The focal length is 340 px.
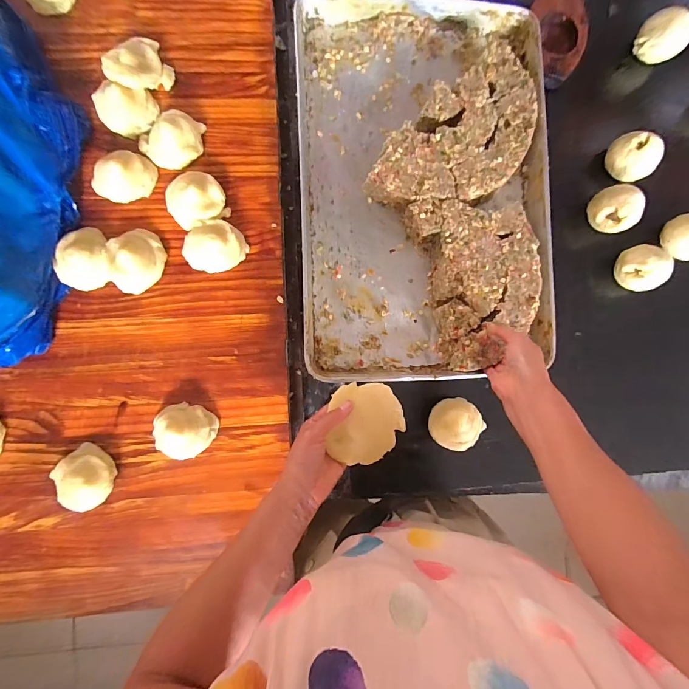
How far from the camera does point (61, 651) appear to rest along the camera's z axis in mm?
1182

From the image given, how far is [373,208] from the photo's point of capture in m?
0.573

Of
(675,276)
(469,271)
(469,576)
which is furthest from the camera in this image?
(675,276)

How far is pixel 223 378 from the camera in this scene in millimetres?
514

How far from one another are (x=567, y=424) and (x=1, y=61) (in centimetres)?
81.2

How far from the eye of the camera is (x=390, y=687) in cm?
21.0

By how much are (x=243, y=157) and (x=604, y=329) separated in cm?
70.6

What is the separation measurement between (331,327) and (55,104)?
495mm

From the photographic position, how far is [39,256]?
470mm

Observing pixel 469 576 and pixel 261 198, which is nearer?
pixel 469 576

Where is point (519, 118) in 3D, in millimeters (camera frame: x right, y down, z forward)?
(280, -360, 545)

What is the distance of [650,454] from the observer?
587 millimetres

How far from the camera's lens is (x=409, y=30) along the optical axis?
0.568 m

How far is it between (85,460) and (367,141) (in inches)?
25.60

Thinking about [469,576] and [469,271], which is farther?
[469,271]

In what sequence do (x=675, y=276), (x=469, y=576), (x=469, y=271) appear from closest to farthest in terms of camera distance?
(x=469, y=576) < (x=469, y=271) < (x=675, y=276)

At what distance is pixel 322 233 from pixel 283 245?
6.8 centimetres

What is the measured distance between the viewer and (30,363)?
48.4cm

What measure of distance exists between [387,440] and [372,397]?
0.194 ft

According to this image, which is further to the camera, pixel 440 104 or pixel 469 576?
pixel 440 104

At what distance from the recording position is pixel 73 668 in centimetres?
120.5

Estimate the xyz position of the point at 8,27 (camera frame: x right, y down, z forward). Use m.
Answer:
(-0.463, -0.437, 0.471)

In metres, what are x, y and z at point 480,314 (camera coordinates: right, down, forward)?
(0.208, -0.046, 0.522)
